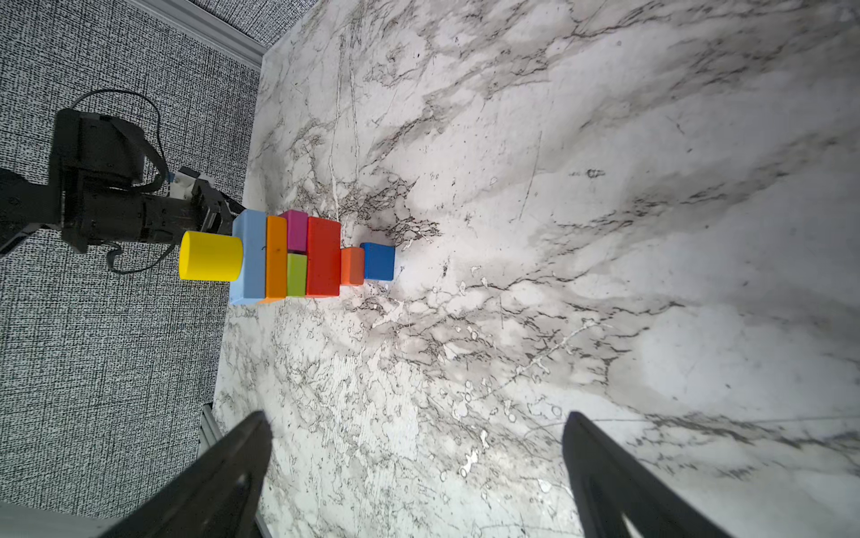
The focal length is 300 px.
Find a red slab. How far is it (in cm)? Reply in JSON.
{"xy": [324, 230], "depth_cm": 24.9}
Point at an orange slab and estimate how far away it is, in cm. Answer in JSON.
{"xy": [276, 225], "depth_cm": 22.5}
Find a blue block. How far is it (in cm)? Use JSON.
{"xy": [249, 225], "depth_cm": 21.3}
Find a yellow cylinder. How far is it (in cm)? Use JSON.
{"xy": [210, 253], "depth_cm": 19.3}
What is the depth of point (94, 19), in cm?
50.9
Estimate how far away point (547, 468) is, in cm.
17.0
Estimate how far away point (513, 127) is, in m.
0.21
